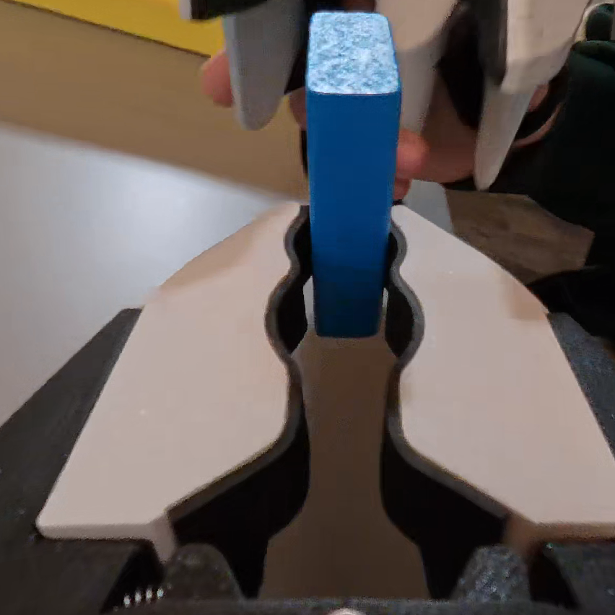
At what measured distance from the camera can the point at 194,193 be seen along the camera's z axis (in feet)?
0.939

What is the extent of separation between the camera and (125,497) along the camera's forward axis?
7.1cm

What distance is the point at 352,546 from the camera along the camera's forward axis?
0.611 ft

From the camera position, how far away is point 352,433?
8.38 inches

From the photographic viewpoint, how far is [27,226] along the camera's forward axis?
0.246 metres

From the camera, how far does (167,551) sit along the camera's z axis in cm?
6.7
